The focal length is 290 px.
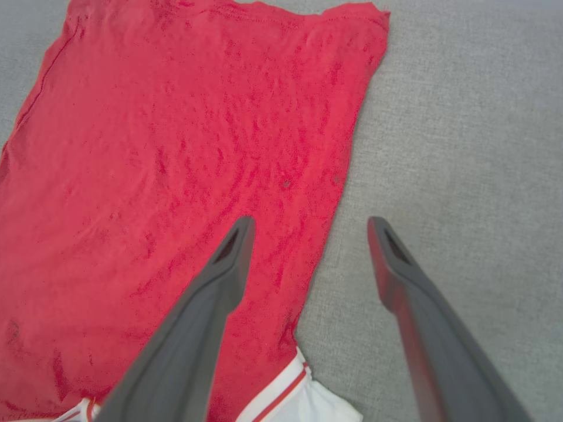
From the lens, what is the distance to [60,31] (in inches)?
12.47

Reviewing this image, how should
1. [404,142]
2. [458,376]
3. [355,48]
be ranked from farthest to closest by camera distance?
[355,48], [404,142], [458,376]

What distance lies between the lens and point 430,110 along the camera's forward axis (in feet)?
0.706

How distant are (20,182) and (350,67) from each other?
323 mm

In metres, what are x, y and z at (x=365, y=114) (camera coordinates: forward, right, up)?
(0.224, 0.067, 0.078)

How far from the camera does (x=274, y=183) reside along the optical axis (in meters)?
0.227

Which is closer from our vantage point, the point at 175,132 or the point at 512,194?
the point at 512,194

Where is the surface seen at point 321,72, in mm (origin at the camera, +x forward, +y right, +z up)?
(240, 34, 118)

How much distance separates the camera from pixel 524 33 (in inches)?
8.67

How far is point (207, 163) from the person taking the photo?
24.2cm

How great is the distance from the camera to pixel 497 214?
7.50 inches

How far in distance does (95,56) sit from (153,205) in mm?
179

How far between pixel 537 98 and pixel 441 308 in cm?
24.1

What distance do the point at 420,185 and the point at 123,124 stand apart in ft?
0.855

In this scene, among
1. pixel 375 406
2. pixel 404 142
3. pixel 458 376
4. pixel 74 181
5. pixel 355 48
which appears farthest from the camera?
pixel 74 181

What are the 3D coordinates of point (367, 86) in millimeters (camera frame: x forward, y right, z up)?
(230, 71, 104)

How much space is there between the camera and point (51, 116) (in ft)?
0.944

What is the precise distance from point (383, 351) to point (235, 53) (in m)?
0.275

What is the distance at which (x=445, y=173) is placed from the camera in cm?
20.3

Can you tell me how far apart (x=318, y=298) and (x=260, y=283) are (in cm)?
4.4

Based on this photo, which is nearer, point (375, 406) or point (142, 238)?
point (375, 406)

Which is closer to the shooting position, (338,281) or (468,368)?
(468,368)

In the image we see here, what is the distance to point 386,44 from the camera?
23.7 cm
